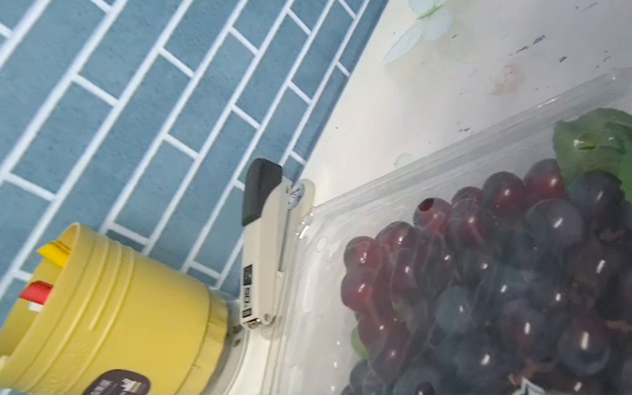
Taking depth into account, the spot at (447,374) and the spot at (91,46) are 0.376 m apart.
Relative to the camera, the spot at (447,374) sits at a depth of 0.131 m.
Measured from the camera, the spot at (337,85) sits behind the spot at (437,17) by 0.101 m.
The spot at (91,46) sits 0.372 m from the camera.
Looking through the camera, the spot at (556,349) is about 0.111 m away.
